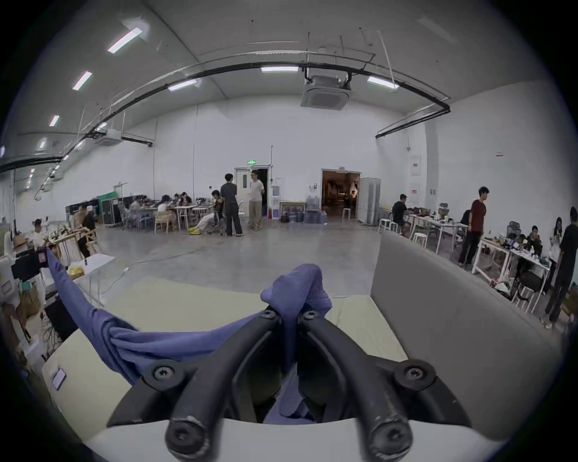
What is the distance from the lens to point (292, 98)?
5.724 m

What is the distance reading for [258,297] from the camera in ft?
3.772

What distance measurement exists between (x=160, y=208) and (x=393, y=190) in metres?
8.814

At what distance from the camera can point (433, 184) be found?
5172 millimetres

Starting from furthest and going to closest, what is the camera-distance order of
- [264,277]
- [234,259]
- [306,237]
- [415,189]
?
[415,189] > [306,237] > [234,259] > [264,277]

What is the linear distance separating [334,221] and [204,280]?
18.035 ft

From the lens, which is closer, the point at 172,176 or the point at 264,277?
the point at 264,277

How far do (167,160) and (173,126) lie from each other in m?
1.689

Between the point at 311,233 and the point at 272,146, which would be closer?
the point at 311,233

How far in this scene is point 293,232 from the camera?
5.062m

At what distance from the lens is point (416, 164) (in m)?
5.618

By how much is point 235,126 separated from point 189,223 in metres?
4.349

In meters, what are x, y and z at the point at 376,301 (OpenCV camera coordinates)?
(0.605, 0.490, 1.020)

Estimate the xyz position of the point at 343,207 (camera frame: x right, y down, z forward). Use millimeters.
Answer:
(2421, -1042, 7321)

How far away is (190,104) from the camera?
18.034ft

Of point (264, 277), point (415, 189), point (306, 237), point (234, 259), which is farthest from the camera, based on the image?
point (415, 189)

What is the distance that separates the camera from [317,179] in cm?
655.4

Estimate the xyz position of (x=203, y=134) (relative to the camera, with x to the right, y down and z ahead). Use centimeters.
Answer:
(-370.6, -419.9, 608.2)

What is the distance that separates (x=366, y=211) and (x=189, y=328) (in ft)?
20.967

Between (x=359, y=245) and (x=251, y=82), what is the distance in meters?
6.684

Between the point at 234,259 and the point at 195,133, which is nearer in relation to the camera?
the point at 234,259

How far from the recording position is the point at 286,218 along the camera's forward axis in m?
6.325

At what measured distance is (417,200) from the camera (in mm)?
5785
